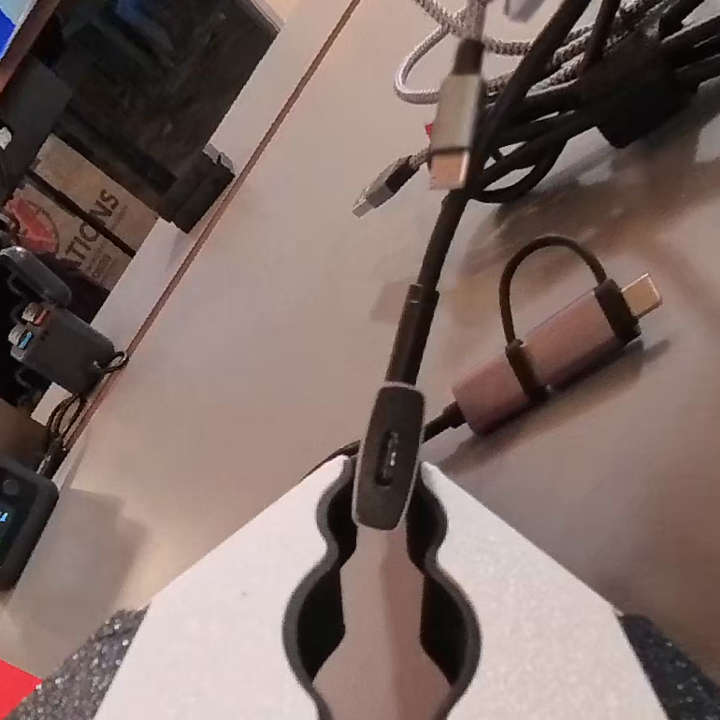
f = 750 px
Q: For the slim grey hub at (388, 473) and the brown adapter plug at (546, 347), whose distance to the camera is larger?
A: The brown adapter plug.
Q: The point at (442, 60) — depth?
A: 0.407 meters.
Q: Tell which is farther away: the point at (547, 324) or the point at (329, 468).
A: The point at (547, 324).
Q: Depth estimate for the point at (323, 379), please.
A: 0.303 meters.
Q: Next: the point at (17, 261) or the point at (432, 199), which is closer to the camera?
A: The point at (432, 199).
